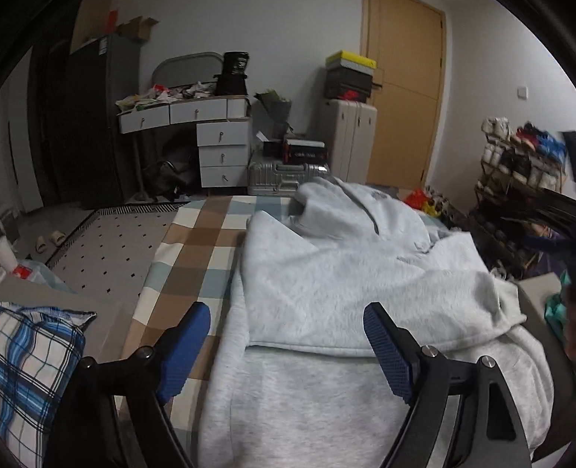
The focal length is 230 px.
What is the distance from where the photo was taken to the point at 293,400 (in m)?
0.19

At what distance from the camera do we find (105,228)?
111.0 centimetres

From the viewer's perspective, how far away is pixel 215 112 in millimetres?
1225

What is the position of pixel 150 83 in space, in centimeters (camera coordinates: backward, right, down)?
(-128.2, -108.2, -121.9)

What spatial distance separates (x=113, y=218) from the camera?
1.21 metres

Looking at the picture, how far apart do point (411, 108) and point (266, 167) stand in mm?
1548

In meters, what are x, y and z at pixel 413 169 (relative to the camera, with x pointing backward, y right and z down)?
(-1.983, 1.254, -0.662)

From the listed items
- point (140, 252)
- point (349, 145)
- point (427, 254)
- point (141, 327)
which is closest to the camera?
point (141, 327)

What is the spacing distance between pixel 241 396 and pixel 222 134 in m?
1.42

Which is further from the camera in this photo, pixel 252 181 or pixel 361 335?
pixel 252 181

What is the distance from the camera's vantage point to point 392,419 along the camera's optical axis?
0.563ft

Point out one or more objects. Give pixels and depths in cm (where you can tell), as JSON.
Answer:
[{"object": "light grey hoodie", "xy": [353, 297]}, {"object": "checked bedcover", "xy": [197, 260]}, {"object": "blue plaid pillow", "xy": [26, 375]}, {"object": "silver suitcase", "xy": [286, 174], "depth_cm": 124.9}, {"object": "shoe rack", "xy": [520, 163]}, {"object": "wooden door", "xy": [401, 92], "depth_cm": 157.3}]

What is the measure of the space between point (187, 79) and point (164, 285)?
172.1cm

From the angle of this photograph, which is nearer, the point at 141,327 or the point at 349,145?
the point at 141,327

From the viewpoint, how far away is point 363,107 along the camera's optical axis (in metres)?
1.25

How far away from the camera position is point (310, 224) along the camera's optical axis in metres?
0.44

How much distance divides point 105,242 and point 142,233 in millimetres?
246

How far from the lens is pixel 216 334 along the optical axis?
250mm
